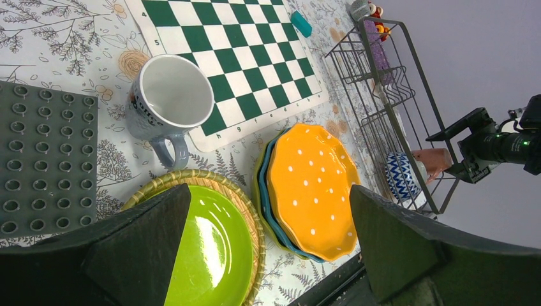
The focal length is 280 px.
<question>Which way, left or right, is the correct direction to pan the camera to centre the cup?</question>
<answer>left</answer>
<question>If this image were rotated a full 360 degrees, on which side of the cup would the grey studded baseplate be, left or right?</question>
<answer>left</answer>
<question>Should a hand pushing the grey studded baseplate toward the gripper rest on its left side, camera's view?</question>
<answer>yes</answer>
